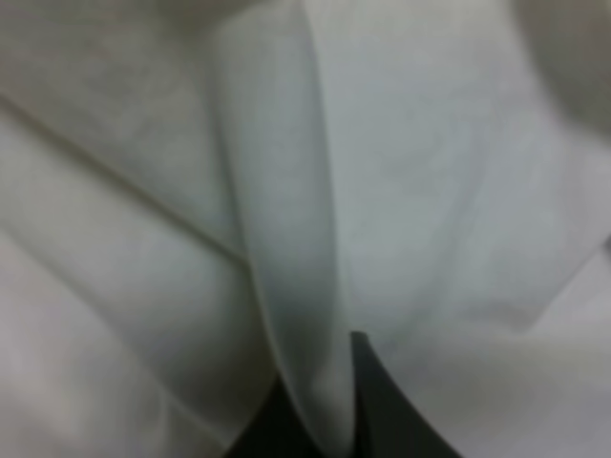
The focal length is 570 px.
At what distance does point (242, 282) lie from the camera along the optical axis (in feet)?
0.423

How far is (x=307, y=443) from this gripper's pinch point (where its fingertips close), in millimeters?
40

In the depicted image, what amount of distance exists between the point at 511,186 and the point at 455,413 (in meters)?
0.061

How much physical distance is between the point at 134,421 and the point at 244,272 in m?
0.042

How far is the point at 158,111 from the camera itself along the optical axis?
115 mm

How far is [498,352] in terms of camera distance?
0.153 m

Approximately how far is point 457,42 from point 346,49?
2.6 cm

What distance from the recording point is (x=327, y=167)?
0.416ft

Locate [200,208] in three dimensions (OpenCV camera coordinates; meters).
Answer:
(-0.022, -0.005, 0.121)

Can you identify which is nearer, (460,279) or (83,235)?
(83,235)

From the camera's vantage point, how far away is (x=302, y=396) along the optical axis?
3.61 inches

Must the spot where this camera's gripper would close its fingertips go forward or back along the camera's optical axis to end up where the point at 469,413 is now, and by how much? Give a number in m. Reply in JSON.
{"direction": "forward", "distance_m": 0.035}

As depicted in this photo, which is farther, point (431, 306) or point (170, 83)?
point (431, 306)

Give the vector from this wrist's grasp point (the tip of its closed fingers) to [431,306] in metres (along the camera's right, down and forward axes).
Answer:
(0.027, -0.012, 0.024)

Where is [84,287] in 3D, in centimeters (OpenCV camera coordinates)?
(-4.5, 1.1, 12.0)

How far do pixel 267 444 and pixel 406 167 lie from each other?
0.241 ft

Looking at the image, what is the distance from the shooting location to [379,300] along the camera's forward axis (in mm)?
138

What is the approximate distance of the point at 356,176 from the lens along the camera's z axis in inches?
5.09

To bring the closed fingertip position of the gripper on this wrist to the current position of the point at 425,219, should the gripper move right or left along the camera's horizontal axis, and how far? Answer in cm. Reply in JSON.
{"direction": "right", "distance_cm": 2.4}

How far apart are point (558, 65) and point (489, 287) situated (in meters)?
0.055

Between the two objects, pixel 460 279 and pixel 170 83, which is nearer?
pixel 170 83

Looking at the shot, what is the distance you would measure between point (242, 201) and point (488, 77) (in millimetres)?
62

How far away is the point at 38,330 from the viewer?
121 mm

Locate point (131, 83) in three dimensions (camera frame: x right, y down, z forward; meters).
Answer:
(-0.033, -0.029, 0.113)

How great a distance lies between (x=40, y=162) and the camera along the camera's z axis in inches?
4.45
